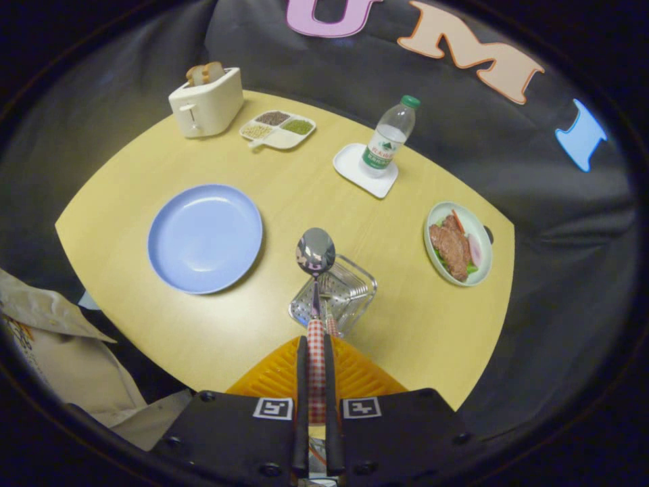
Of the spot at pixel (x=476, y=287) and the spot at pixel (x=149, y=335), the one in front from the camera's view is the spot at pixel (x=149, y=335).
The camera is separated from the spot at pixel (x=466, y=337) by 36cm.
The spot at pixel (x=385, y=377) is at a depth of 9cm.
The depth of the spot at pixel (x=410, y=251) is 41cm.
